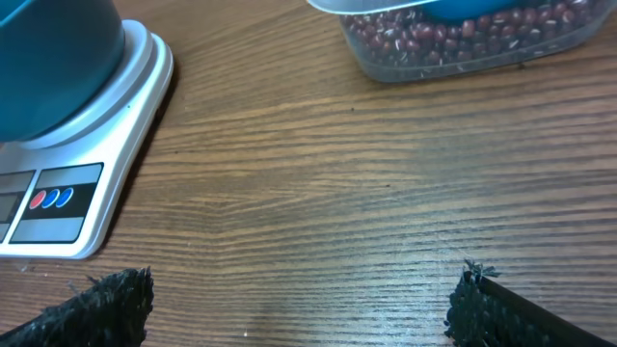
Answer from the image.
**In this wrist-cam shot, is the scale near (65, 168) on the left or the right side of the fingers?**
left

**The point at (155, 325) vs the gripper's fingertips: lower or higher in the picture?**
lower

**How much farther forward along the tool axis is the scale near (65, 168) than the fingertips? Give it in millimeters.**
134mm

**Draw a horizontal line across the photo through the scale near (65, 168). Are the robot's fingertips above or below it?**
below

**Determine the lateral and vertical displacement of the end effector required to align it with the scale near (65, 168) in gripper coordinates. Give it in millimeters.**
177mm to the left, then 20mm down

